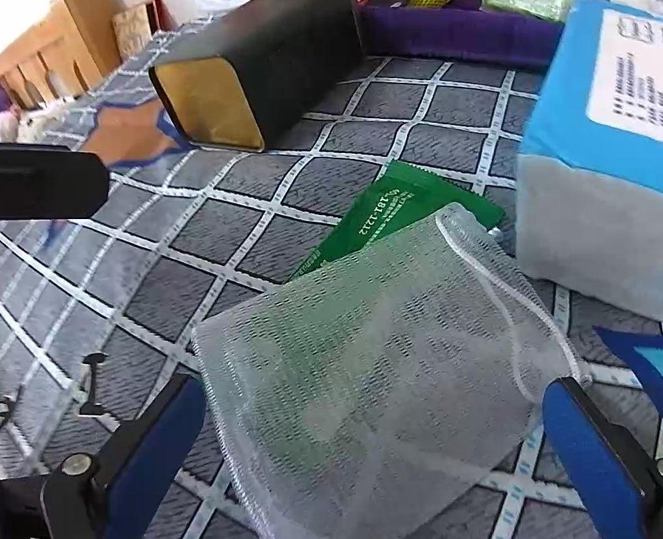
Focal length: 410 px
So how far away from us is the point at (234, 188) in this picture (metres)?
0.204 m
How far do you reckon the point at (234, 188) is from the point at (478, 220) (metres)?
0.121 m
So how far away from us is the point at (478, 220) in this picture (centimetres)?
15.3 cm
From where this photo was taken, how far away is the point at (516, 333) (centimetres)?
11.8 cm
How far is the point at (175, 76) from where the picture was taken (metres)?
0.203 m
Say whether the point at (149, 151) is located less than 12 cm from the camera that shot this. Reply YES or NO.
NO
